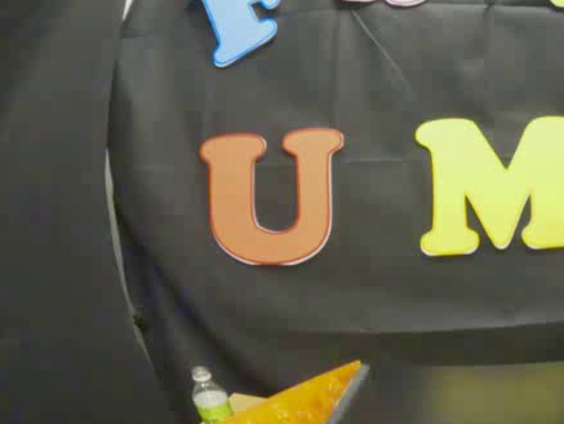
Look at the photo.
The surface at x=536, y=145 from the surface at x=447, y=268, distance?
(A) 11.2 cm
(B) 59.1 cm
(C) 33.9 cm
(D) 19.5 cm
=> C
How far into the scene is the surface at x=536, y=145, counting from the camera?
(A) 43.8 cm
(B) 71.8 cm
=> B
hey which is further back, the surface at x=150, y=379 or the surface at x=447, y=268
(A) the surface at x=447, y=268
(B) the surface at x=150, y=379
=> B
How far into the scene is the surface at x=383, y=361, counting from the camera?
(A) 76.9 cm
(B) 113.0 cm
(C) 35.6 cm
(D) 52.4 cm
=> A
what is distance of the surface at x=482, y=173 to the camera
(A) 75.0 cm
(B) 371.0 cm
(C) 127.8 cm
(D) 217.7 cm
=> A
